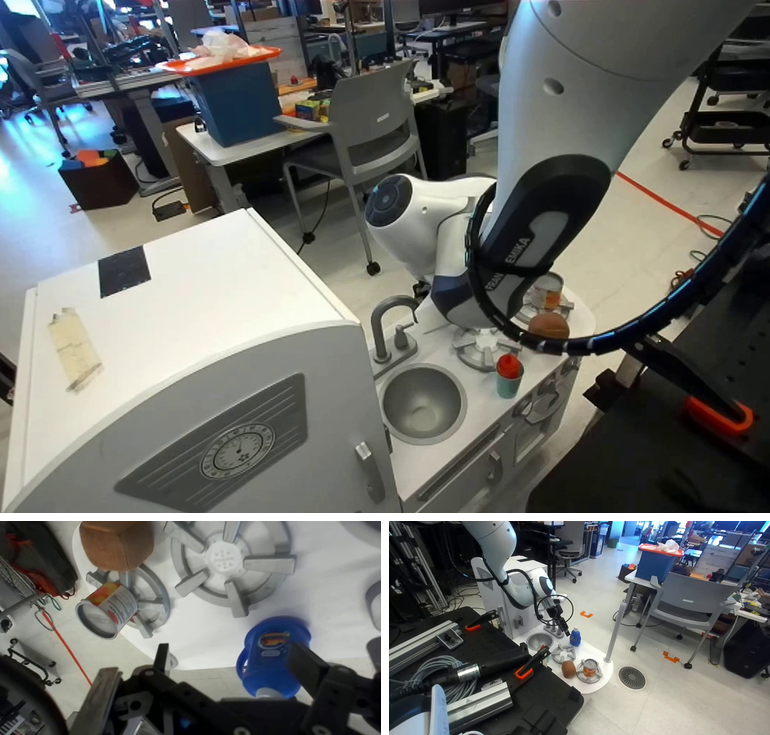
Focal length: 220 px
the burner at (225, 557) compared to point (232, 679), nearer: the burner at (225, 557)
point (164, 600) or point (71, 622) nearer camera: point (164, 600)
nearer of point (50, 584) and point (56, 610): point (50, 584)
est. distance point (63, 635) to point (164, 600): 157.2 cm
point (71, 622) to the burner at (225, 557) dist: 144.8 cm
